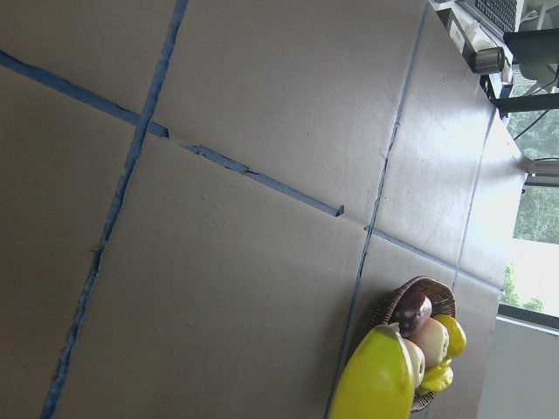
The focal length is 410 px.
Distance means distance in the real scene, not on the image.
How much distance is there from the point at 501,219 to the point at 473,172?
11.35 inches

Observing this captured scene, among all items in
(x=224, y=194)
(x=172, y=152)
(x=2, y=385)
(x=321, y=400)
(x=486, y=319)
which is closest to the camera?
(x=2, y=385)

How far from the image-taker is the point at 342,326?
1.962 ft

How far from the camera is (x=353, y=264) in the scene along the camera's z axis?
60.2cm

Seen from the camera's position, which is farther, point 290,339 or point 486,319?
point 486,319

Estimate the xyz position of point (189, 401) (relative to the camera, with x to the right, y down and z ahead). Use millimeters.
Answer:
(-91, 192, 408)

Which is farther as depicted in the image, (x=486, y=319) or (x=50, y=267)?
(x=486, y=319)

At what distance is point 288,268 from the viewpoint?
49.7 centimetres

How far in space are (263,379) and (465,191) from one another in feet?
2.112

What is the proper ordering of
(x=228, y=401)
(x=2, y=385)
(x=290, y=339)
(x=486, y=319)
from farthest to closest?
(x=486, y=319) → (x=290, y=339) → (x=228, y=401) → (x=2, y=385)

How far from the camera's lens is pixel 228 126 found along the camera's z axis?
0.407 meters

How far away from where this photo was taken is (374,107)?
59.7cm

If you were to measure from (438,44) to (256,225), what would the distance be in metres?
0.517

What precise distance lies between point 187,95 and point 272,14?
0.145m

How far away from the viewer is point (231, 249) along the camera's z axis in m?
0.427

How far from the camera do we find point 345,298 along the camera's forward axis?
1.955 ft

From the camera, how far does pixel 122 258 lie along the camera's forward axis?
342 millimetres

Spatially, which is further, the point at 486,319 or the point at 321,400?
the point at 486,319

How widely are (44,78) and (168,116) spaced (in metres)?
0.100

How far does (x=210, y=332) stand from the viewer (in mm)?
419

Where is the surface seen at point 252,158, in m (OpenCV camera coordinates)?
(-0.029, -0.057, 0.435)

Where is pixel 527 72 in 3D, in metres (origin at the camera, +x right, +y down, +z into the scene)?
(0.639, -0.361, 1.043)

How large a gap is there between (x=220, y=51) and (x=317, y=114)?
6.23 inches
